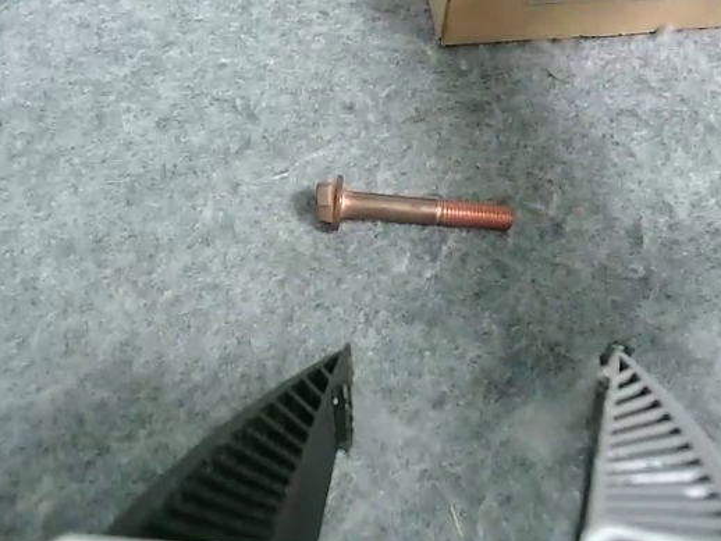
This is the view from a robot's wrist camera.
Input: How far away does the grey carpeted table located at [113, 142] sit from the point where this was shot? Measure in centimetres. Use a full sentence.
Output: In camera coordinates, the grey carpeted table located at [113, 142] has a depth of 26.1cm.
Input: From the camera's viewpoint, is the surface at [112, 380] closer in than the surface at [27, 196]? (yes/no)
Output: yes
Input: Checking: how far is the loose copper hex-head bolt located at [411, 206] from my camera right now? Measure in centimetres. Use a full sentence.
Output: The loose copper hex-head bolt located at [411, 206] lies at roughly 23.6cm from the camera.
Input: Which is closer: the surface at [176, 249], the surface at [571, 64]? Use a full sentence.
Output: Of the surface at [176, 249] and the surface at [571, 64], the shallower in depth is the surface at [176, 249].
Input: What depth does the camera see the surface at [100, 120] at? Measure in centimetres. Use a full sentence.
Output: The camera sees the surface at [100, 120] at a depth of 26.7cm.
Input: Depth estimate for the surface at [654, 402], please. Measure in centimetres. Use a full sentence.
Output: The range from the camera to the surface at [654, 402] is 10.4cm.
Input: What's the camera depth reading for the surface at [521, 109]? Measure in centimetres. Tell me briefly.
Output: The camera is separated from the surface at [521, 109] by 26.8cm.
